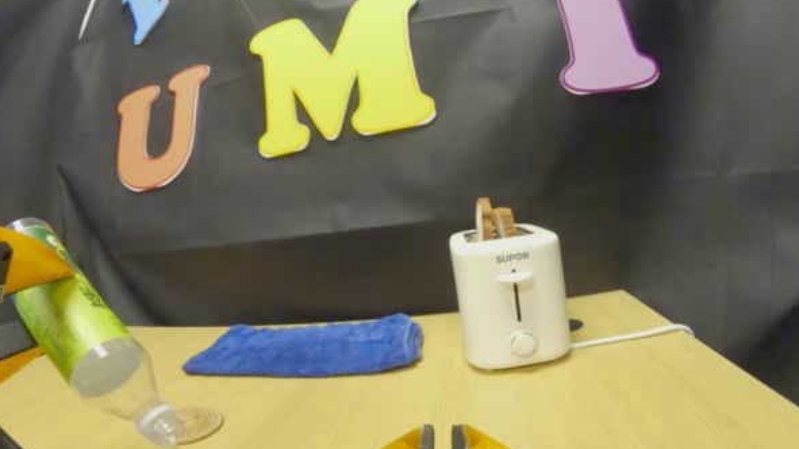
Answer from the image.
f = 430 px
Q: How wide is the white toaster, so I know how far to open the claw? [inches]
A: 4.7 inches
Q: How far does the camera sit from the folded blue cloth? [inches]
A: 22.8 inches
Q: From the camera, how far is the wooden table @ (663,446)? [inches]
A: 10.3 inches
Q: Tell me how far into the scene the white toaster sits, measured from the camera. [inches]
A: 18.2 inches
